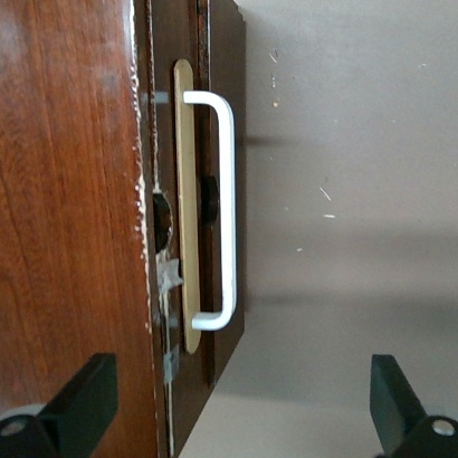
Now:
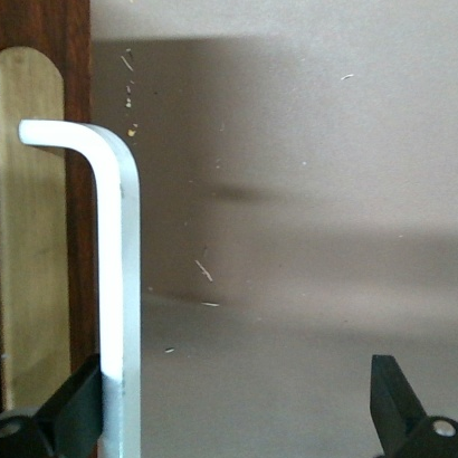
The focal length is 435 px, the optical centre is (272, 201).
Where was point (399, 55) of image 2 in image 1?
[455, 51]
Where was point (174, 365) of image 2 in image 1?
[302, 259]
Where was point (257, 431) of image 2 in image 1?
[359, 299]
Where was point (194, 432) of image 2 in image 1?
[315, 304]
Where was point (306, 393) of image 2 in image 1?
[393, 270]
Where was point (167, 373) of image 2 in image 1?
[297, 265]
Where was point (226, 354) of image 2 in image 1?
[339, 249]
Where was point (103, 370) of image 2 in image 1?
moved
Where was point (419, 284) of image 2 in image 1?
out of view
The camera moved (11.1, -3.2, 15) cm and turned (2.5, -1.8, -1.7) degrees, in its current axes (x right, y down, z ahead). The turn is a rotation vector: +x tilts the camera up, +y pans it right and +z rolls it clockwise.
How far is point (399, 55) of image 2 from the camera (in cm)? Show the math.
Match in image 1: (455, 51)
Lens distortion: small
With the camera's turn undone = (455, 51) rotated by (-2.5, 1.8, 1.7) degrees = (473, 76)
Disparity in x = 473 - 399 = 74 px
Pixels from centre = 473 - 272 = 201 px
Depth = (focal length * move right - pixels from centre * move ahead) / disparity = (435 * 11.1 - 201 * 15) / 74 = (4828.5 - 3015) / 74 = 1813.5 / 74 = 24.5 cm
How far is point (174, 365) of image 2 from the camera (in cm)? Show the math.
Match in image 1: (302, 259)
Lens distortion: small
With the camera's turn undone = (302, 259) rotated by (-2.5, 1.8, 1.7) degrees = (314, 280)
Disparity in x = 314 - 174 = 140 px
Pixels from centre = 314 - 272 = 42 px
Depth = (focal length * move right - pixels from centre * move ahead) / disparity = (435 * 11.1 - 42 * 15) / 140 = (4828.5 - 630) / 140 = 4198.5 / 140 = 30.0 cm
